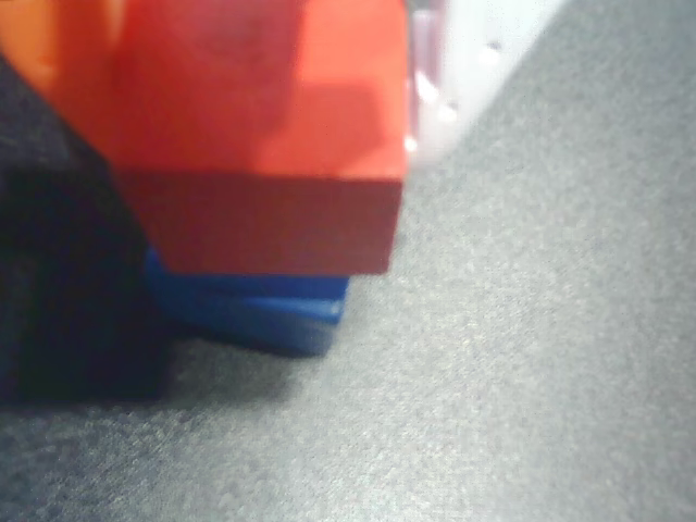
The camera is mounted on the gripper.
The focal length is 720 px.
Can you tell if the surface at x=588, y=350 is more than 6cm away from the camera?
Yes.
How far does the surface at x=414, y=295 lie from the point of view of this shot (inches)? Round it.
Approx. 4in.
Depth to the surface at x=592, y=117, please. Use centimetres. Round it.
Approx. 11cm.
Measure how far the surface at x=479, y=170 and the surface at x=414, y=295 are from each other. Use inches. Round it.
Approx. 1in.
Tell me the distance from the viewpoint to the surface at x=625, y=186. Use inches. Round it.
Approx. 4in.
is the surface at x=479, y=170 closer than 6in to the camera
Yes.
